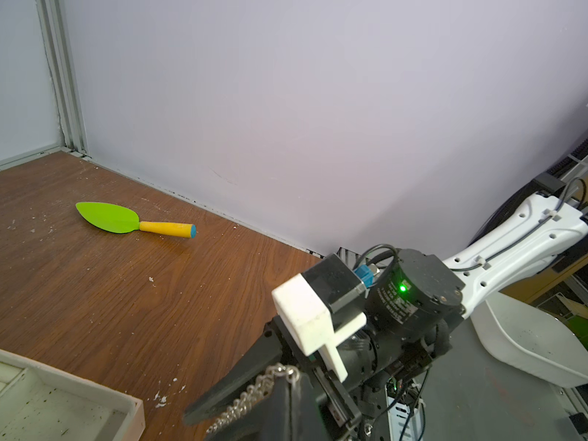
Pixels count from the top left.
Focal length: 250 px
Between the surface at (197, 204) and the surface at (321, 283), the greater distance from the camera belongs to the surface at (197, 204).
The camera sees the surface at (244, 169) at a depth of 0.595 metres.
When the surface at (336, 229) and the surface at (512, 281) are compared by camera distance, the farther is the surface at (336, 229).
Between the surface at (107, 323) and the surface at (269, 165), the one closer to the camera is the surface at (107, 323).
The 3D distance between the surface at (244, 169) and the surface at (197, 204) comes to 0.160 metres.
